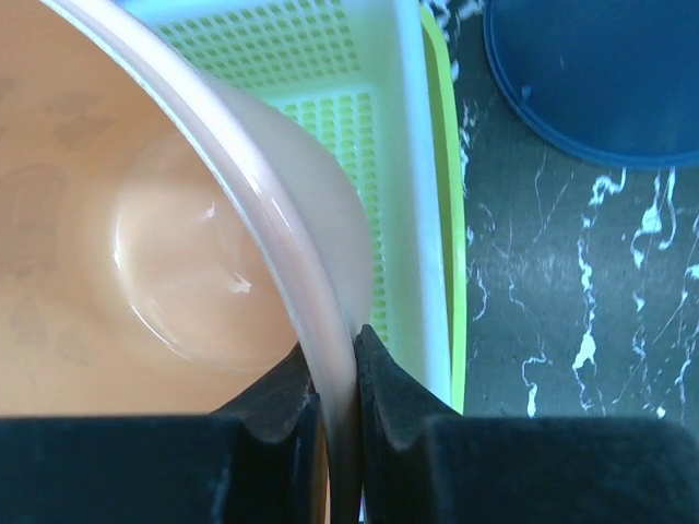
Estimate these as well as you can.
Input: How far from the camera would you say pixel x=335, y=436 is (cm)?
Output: 9.6 cm.
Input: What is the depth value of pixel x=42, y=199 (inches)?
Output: 7.4 in.
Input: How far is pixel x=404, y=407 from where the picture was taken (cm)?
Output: 7.9 cm.
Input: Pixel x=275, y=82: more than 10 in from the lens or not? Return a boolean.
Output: True
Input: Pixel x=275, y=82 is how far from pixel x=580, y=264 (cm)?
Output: 28.2 cm.
